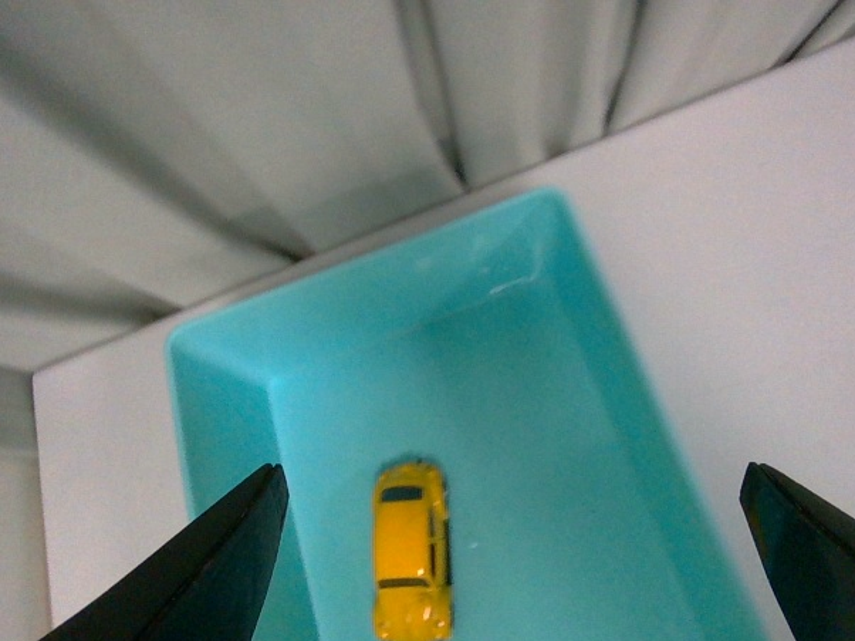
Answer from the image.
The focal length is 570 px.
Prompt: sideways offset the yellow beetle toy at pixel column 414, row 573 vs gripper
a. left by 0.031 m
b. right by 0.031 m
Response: a.

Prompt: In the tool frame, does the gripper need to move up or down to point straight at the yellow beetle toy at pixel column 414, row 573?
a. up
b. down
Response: b.

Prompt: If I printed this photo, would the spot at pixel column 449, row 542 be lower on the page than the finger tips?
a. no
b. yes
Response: b.

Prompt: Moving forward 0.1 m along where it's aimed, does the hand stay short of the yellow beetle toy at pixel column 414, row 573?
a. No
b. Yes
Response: b.

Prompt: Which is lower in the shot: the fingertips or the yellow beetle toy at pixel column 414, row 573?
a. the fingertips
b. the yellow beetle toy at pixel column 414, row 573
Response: b.

